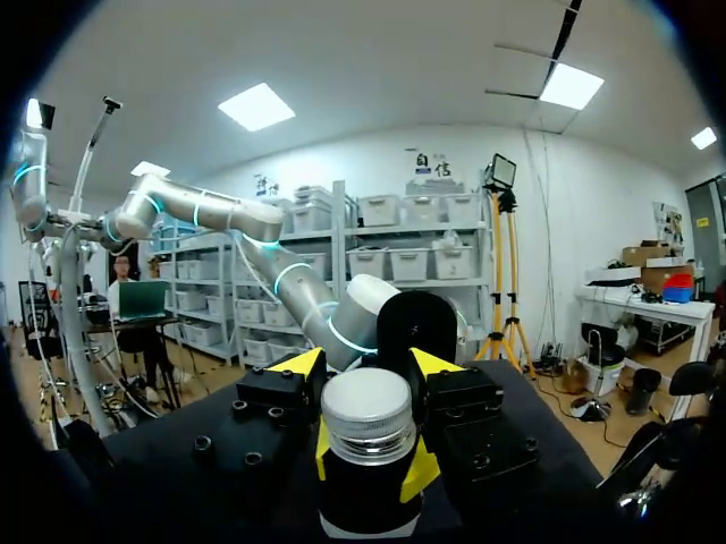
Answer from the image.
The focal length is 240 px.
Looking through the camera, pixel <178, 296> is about 2.30 m away.
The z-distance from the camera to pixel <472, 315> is 1.98 m.
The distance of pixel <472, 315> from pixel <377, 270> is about 0.97 m.
